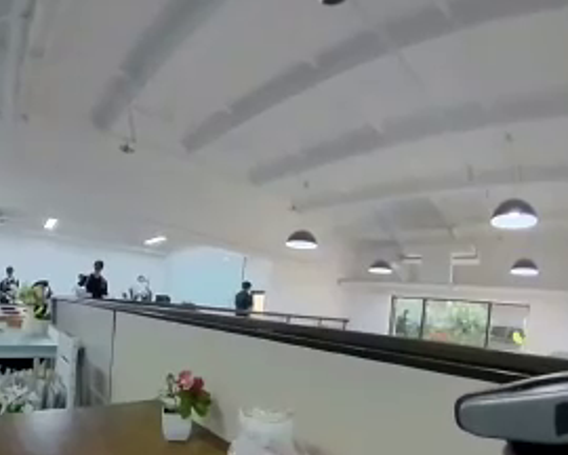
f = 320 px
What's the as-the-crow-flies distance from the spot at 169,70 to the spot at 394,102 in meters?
2.54

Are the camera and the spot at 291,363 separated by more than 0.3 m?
Yes

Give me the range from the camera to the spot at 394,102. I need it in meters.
3.75

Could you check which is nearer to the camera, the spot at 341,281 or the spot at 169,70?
spot at 169,70

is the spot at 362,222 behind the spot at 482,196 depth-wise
Yes

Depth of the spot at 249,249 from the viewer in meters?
5.71

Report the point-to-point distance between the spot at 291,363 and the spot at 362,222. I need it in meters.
5.80

